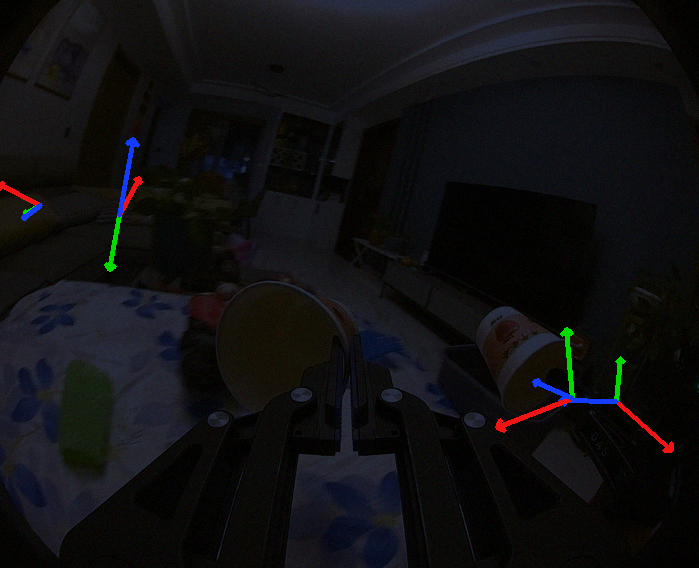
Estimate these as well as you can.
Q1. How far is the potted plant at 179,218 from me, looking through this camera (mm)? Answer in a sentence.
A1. The depth of the potted plant at 179,218 is 506 mm.

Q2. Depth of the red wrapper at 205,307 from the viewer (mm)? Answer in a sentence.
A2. The red wrapper at 205,307 has a depth from the camera of 347 mm.

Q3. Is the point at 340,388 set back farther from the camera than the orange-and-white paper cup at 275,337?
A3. Nope.

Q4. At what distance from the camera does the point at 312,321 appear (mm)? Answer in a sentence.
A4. The point at 312,321 is at a depth of 165 mm.

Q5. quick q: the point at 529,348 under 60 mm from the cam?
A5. Nope.

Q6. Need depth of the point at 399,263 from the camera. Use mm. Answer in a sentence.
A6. The point at 399,263 sits 2465 mm from the camera.

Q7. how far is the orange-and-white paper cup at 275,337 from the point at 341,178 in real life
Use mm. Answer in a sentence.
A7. From the point at 341,178 to the orange-and-white paper cup at 275,337 it is 4573 mm.

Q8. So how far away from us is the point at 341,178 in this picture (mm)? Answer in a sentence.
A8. The z-distance from the camera to the point at 341,178 is 4370 mm.

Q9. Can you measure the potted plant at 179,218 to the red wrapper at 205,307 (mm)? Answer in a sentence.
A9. Going straight from the potted plant at 179,218 to the red wrapper at 205,307 covers 296 mm.

